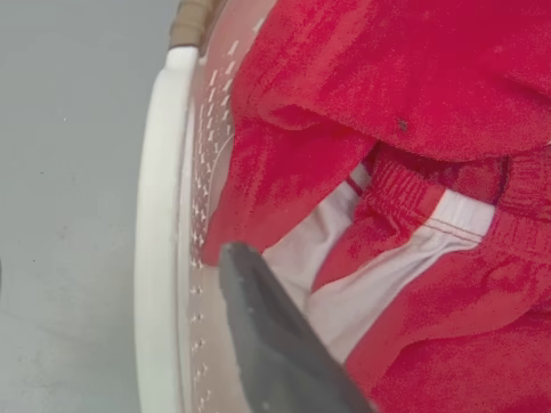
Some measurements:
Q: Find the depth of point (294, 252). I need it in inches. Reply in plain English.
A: Point (294, 252) is at a depth of 12.3 inches.
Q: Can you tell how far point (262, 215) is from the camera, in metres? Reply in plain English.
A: In camera coordinates, point (262, 215) has a depth of 0.294 metres.
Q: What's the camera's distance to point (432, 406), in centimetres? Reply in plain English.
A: Point (432, 406) appears at a camera distance of 27.4 centimetres.
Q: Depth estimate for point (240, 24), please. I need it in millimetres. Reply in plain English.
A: Point (240, 24) is at a depth of 218 millimetres.
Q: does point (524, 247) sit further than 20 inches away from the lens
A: no
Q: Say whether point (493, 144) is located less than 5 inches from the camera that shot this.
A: no
